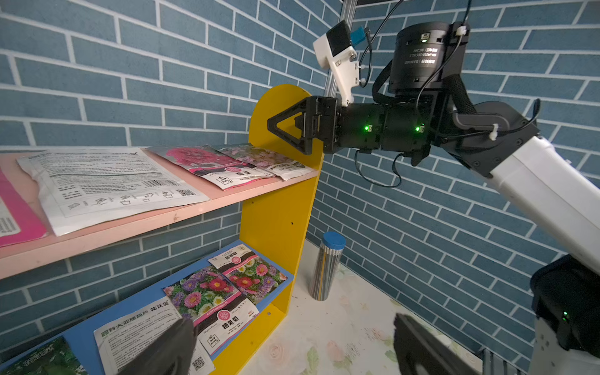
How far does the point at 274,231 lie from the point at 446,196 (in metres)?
0.52

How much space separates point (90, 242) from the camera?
0.481 feet

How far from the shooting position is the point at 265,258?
560 millimetres

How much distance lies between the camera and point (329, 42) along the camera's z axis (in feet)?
0.85

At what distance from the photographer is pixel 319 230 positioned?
962mm

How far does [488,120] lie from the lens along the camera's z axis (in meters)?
0.20

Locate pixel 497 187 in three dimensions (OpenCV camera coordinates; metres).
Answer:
(0.217, -0.013, 0.222)

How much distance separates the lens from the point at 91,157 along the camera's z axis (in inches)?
9.42

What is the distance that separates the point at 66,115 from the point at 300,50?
0.57 metres

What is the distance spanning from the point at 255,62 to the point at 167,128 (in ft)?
0.90

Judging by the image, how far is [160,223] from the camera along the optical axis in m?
0.19

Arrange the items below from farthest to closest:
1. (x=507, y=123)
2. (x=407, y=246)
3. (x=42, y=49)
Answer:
(x=407, y=246), (x=42, y=49), (x=507, y=123)

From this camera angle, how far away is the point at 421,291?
0.73 metres

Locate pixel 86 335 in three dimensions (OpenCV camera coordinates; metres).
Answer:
(-0.320, 0.195, 0.324)

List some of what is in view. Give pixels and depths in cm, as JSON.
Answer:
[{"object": "white bag", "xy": [136, 334], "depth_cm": 33.7}]

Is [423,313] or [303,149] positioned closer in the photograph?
[303,149]

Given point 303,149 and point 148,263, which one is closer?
point 303,149

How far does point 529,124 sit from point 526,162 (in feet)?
0.11
